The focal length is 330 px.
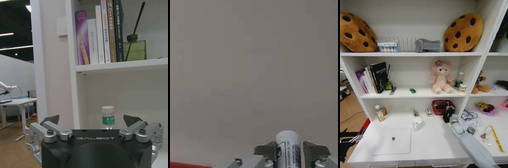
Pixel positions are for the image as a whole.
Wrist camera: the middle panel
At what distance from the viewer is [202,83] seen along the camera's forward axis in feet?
1.214

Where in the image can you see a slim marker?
[288,148]

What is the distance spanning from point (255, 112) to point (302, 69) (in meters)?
0.073

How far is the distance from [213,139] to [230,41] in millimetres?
111

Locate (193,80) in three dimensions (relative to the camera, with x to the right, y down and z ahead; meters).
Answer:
(-0.066, -0.004, 0.369)

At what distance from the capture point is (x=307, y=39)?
0.374m

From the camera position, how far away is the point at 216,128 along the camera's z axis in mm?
372

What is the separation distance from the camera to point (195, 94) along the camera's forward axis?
370mm

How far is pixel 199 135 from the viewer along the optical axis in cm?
37.2

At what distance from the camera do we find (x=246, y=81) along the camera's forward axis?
372 mm

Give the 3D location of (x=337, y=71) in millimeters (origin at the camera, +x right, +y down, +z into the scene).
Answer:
(98, -14, 377)

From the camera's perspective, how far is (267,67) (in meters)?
0.373

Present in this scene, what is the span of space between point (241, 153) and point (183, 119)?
2.94 inches

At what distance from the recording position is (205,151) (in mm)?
372

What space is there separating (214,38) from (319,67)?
0.125m
